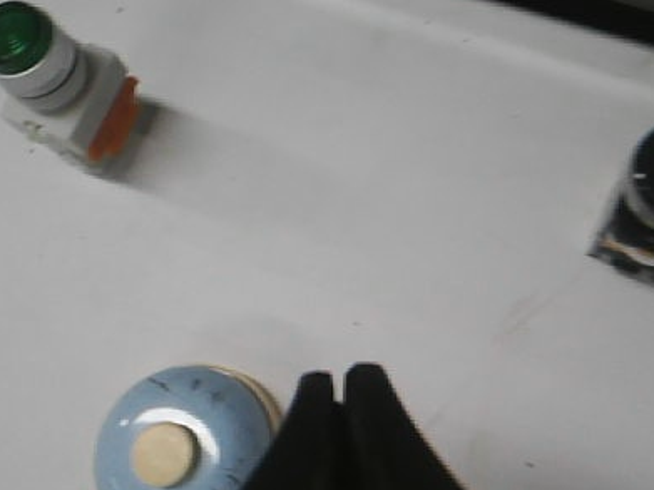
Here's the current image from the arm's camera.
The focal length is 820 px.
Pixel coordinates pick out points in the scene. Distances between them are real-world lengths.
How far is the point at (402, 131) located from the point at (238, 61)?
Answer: roughly 7.5 centimeters
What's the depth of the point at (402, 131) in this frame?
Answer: Approximately 32.3 centimeters.
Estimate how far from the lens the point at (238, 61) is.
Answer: The point at (238, 61) sits about 33.9 centimeters away.
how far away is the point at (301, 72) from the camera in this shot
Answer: 33.4 centimeters from the camera.
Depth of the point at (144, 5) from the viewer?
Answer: Somewhere near 35.1 centimeters.
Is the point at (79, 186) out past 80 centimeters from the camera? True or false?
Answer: False.
